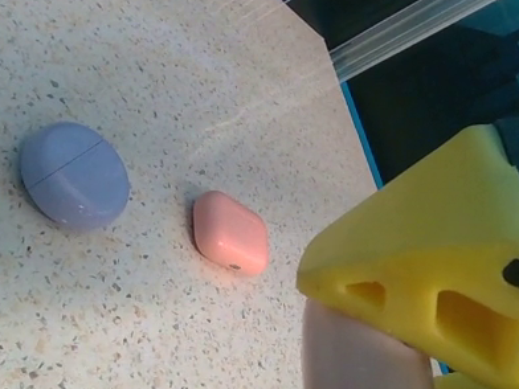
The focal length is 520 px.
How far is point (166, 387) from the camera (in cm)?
24.3
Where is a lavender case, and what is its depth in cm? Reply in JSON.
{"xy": [73, 175], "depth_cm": 21.5}
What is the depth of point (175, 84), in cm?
35.2
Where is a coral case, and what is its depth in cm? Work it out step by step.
Position in the image: (231, 232)
Opposite edges: (191, 211), (267, 257)
Apparent size = √((267 − 191)² + (257 − 211)²) = 89 px
Real size ≈ 5.7 cm
Distance = focal length × real size / apparent size = 520 × 5.7 / 89 = 33.3 cm
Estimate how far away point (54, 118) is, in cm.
24.5
